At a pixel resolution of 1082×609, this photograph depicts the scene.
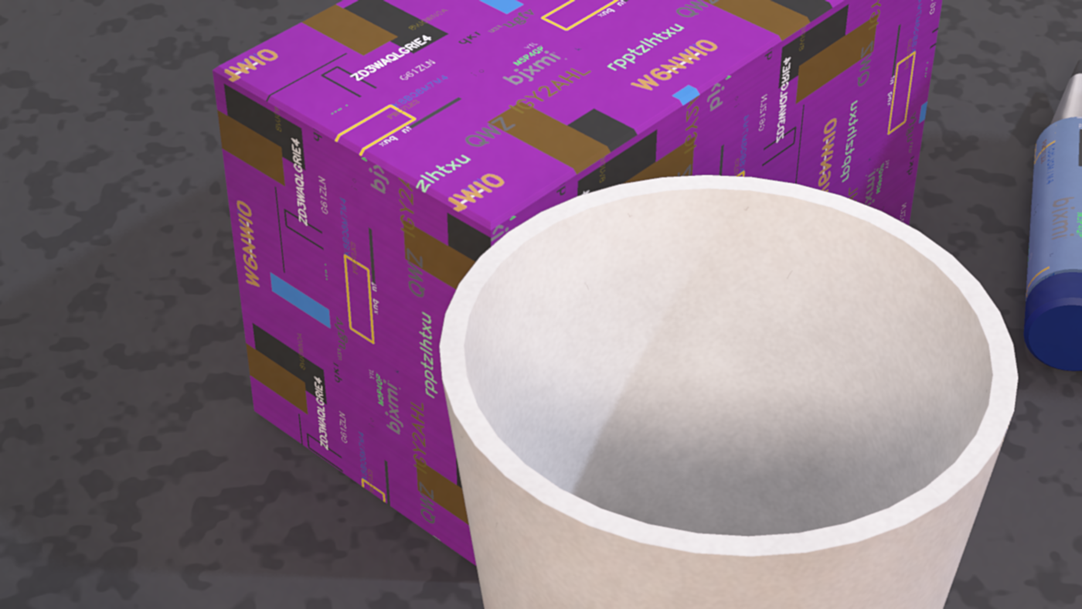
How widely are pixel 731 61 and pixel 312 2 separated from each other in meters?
0.193

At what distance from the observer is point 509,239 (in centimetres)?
27.0

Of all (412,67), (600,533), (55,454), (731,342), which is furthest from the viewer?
(55,454)

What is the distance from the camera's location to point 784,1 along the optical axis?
14.15 inches

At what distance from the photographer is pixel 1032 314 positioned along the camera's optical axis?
0.398m

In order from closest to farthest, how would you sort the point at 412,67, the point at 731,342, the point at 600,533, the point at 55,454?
the point at 600,533, the point at 731,342, the point at 412,67, the point at 55,454

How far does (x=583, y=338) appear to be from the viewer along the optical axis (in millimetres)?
286

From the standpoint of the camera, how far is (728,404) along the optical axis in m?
0.299

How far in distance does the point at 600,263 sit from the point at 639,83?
67mm

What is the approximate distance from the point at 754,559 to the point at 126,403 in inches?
7.92

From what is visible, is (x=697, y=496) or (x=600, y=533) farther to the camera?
(x=697, y=496)

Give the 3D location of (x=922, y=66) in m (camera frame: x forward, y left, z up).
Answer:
(0.397, -0.075, 0.047)

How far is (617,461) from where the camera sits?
0.302 m

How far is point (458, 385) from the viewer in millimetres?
248

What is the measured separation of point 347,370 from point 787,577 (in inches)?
5.80

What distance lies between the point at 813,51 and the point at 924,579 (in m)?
0.141

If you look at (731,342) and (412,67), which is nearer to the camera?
(731,342)

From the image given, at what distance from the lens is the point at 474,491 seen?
25.0 cm

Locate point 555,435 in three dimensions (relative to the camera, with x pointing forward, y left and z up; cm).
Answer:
(29.1, -0.2, -1.9)

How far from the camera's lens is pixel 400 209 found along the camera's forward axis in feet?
1.064

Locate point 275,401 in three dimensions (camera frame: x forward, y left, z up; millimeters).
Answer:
(386, 51, -19)

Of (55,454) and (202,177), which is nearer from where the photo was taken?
(55,454)

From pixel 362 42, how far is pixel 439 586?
0.097 m
